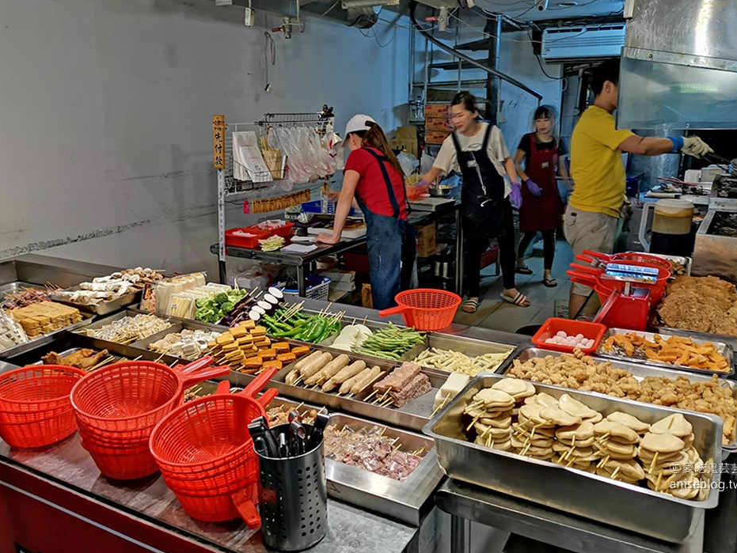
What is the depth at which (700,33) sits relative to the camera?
2046mm

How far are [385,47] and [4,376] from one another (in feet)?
22.3

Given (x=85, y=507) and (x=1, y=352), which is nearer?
(x=85, y=507)

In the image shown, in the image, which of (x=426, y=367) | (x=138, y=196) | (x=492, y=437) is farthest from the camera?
(x=138, y=196)

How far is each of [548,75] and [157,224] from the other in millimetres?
6243

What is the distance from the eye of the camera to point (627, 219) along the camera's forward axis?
243 inches

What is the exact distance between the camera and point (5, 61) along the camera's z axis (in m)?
1.32

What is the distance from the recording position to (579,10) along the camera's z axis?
7229 millimetres

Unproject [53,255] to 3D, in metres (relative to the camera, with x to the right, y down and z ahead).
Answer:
(-1.85, -0.12, 3.51)

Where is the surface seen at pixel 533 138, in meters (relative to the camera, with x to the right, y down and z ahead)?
(1.74, -1.45, 6.21)

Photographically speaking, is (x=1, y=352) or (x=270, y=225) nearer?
(x=1, y=352)

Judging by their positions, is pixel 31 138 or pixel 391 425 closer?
pixel 391 425

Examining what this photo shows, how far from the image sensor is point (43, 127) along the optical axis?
310 cm

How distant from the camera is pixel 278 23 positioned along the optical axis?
574cm

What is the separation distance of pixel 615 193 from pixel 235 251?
2717mm

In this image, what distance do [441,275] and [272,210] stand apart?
214 cm

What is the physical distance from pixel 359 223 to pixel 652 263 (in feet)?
8.68

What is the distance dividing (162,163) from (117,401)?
3105 mm

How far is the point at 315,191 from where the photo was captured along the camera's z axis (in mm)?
6785

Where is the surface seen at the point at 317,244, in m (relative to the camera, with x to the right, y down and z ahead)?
(-0.39, -0.24, 4.44)

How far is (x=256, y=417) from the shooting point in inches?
62.8

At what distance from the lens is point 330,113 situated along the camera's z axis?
18.0 feet

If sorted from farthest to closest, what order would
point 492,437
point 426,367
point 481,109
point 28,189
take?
point 481,109, point 28,189, point 426,367, point 492,437
